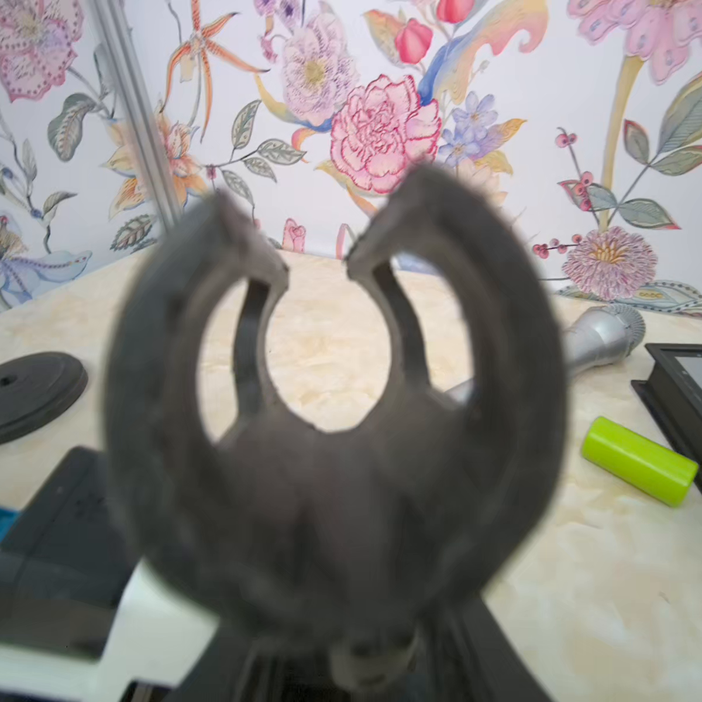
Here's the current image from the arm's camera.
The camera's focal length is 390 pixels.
the silver microphone at pixel [605, 334] from gripper fingertips	12.8 inches
